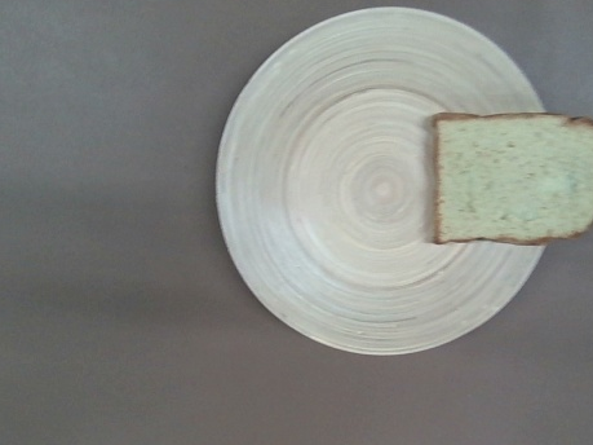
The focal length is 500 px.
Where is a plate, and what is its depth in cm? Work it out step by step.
Location: (326, 164)
Endpoints: (379, 8), (379, 353)
Size in the image = 353 - 8 = 345 px
True size ≈ 30.5 cm
Distance from the camera = focal length * true size / size in the image = 500 * 30.5 / 345 = 44.2 cm
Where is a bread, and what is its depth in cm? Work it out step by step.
Location: (525, 176)
Endpoints: (521, 114), (521, 243)
Size in the image = 243 - 114 = 129 px
True size ≈ 11.0 cm
Distance from the camera = focal length * true size / size in the image = 500 * 11.0 / 129 = 42.6 cm
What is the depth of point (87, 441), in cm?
54.9
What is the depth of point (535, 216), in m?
0.435
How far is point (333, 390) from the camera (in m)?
0.540
